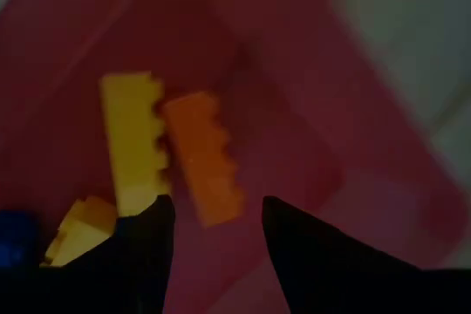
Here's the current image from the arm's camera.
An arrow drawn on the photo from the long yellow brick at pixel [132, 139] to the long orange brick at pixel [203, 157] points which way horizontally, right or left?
Right.
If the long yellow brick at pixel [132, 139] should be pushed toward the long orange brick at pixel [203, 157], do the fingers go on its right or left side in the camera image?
Left.
